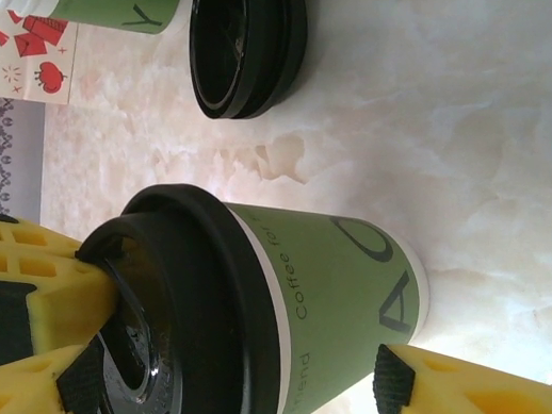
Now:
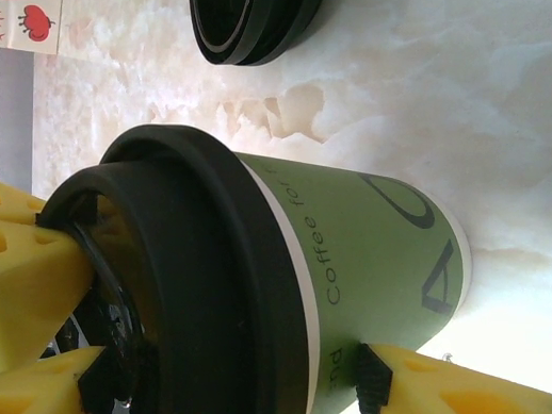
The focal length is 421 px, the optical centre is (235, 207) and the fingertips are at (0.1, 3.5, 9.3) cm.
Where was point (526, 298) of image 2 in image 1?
[471, 310]
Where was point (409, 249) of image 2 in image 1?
[369, 279]
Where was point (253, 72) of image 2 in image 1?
[245, 124]
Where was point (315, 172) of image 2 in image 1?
[292, 217]
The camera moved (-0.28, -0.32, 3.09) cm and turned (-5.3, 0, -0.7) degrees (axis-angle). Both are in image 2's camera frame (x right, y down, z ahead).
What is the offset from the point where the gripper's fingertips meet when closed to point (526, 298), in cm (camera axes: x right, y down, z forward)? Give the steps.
In image 1: (471, 310)
Lens distortion: small
With the camera's turn undone = (471, 310) rotated by (5.3, 0, 0.7) degrees = (466, 272)
Parallax in x = 466 - 526 = -60 px
Pixels from centre = 466 - 235 = 231 px
Depth = (focal length × move right - pixels from centre × move ahead) / parallax = (421 × (-0.28) - 231 × 3.09) / (-60) = (-117.88 - 713.79) / (-60) = -831.67 / (-60) = 13.9 cm
Right of the camera ≈ 9.8 cm
Down from the camera ≈ 3.0 cm
From the fingertips = (right, down, depth) - fingertips = (9.8, 3.0, 13.9) - (0.1, 3.5, 9.3) = (9.7, -0.5, 4.6) cm
If I closed now, would that point be between the fingertips? no
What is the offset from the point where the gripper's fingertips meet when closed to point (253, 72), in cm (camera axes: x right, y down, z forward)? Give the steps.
In image 1: (245, 124)
Lens distortion: small
With the camera's turn undone = (245, 124) rotated by (5.3, 0, 0.7) degrees = (247, 83)
Parallax in y = 83 - 72 = 11 px
Pixels from centre = 83 - 207 = -124 px
Depth = (focal length × move down - pixels from centre × move ahead) / parallax = (421 × (-0.32) - (-124) × 3.09) / 11 = (-134.72 - (-383.16)) / 11 = 248.44 / 11 = 22.6 cm
Right of the camera = (x - centre x) × depth / focal length = (253 - 235) × 22.6 / 421 = 1.0 cm
Down from the camera = (y - centre y) × depth / focal length = (72 - 207) × 22.6 / 421 = -7.2 cm
From the fingertips = (right, down, depth) - fingertips = (1.0, -7.2, 22.6) - (0.1, 3.5, 9.3) = (0.9, -10.7, 13.3) cm
If I closed now, would that point be between the fingertips? no
